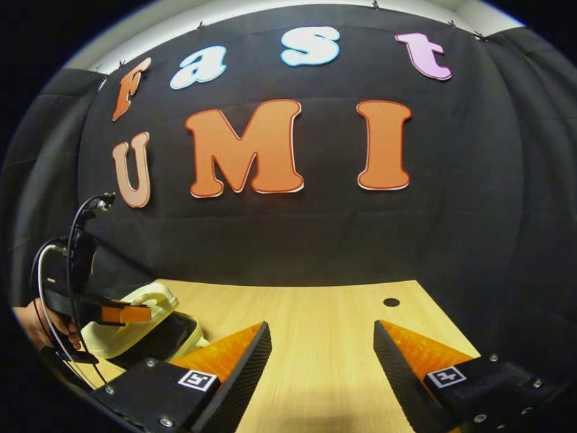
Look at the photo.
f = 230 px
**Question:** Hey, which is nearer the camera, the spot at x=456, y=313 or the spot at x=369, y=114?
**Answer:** the spot at x=369, y=114

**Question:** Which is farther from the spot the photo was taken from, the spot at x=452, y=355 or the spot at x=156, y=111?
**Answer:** the spot at x=156, y=111

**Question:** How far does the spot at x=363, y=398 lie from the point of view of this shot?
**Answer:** 27.6 cm

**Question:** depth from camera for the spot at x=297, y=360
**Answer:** 42.2 cm

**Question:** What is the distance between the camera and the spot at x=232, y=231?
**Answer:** 67.2 cm

